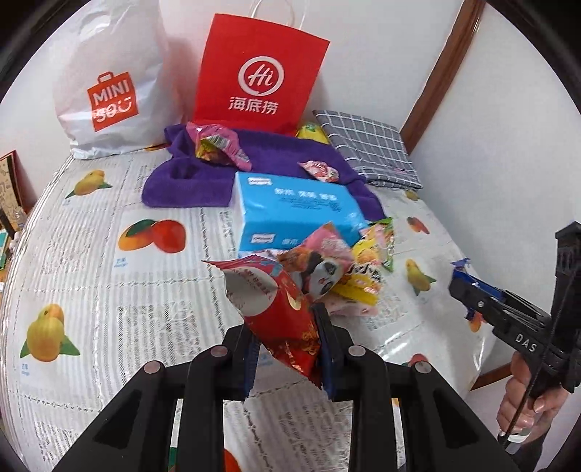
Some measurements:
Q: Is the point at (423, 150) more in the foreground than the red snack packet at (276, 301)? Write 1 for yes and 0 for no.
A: 0
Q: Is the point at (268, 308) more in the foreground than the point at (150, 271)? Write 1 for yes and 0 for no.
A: 1
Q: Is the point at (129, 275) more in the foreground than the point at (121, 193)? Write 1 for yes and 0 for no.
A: 1
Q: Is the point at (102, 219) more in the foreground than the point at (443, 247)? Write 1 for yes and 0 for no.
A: 1
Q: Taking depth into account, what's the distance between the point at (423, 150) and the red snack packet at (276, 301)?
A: About 826 mm
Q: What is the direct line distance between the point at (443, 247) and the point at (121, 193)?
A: About 614 mm
